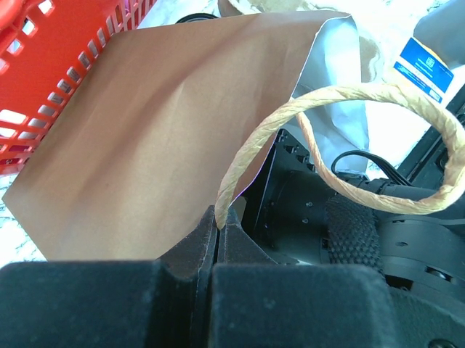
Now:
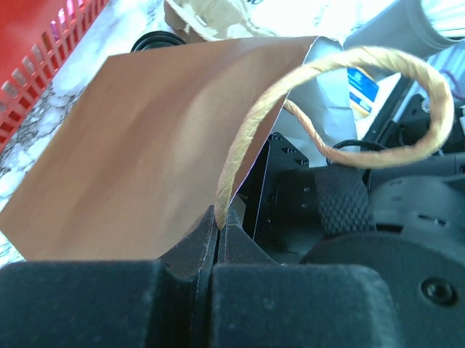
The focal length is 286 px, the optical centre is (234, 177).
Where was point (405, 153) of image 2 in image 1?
moved
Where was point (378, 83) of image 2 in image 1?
[452, 70]
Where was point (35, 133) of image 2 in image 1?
hidden
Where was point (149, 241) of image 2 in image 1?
hidden
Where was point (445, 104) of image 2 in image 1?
moved
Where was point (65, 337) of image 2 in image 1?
on the gripper
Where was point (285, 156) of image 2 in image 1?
moved
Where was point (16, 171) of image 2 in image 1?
hidden
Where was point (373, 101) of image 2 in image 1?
[444, 91]
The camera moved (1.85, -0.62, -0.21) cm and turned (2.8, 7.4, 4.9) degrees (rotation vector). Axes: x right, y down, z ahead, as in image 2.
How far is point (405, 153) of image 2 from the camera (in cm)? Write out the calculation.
Same point in image 1: it moved, so can't triangulate
Depth ≈ 11.1 cm
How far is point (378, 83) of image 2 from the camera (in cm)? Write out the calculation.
Same point in image 1: (452, 70)
Lens distortion: small
Without the rotation = (452, 70) rotated by (-2.8, -7.4, -4.9) degrees = (387, 79)
Disparity in x = 387 − 378 = 9 px, too small to triangulate
Depth ≈ 54.6 cm
